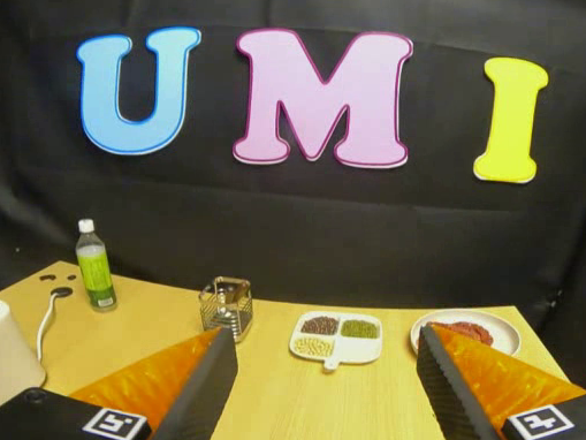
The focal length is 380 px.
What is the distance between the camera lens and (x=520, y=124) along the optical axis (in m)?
0.673

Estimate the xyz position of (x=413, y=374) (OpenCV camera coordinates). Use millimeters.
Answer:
(179, 284, 526)

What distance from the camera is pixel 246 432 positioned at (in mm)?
424

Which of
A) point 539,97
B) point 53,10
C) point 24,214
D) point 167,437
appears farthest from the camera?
point 24,214

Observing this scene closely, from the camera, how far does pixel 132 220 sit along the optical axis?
33.93 inches

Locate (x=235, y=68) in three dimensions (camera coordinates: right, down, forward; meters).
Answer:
(-0.126, -0.353, 0.716)

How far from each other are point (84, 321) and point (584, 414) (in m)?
0.807

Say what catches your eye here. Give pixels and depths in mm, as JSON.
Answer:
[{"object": "wooden table", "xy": [279, 429], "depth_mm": 432}]

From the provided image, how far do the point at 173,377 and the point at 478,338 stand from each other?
0.590 m

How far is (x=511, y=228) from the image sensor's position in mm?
750

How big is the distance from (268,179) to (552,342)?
89.8 centimetres

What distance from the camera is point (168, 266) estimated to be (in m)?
0.881

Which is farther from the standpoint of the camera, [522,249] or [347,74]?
[522,249]

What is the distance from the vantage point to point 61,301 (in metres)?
0.734

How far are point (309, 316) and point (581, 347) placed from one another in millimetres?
723

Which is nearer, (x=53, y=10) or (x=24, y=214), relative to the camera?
(x=53, y=10)

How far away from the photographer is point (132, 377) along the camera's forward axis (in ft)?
0.353

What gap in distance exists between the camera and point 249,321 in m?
0.692
